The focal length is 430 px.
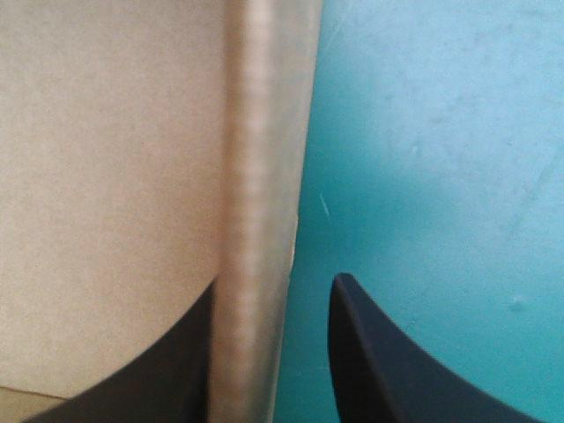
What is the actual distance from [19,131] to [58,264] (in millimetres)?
50

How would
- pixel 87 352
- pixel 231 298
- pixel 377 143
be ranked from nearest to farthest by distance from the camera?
pixel 231 298, pixel 377 143, pixel 87 352

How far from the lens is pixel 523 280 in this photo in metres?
0.15

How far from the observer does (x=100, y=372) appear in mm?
176

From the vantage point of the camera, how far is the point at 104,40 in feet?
0.46

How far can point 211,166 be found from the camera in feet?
0.49

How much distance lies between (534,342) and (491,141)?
76 mm

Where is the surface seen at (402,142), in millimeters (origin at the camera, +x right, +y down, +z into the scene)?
(40, -16, 142)

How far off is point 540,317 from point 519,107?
7.5cm

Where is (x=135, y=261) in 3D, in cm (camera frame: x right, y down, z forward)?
(-5.4, 2.6, 16.2)

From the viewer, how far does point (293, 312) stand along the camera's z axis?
163 millimetres

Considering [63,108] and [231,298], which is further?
[63,108]

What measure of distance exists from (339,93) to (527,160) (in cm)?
6.4

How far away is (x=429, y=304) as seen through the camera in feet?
0.52

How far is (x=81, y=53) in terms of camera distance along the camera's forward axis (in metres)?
0.14

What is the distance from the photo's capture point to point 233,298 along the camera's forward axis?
0.10 m

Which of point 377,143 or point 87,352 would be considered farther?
point 87,352
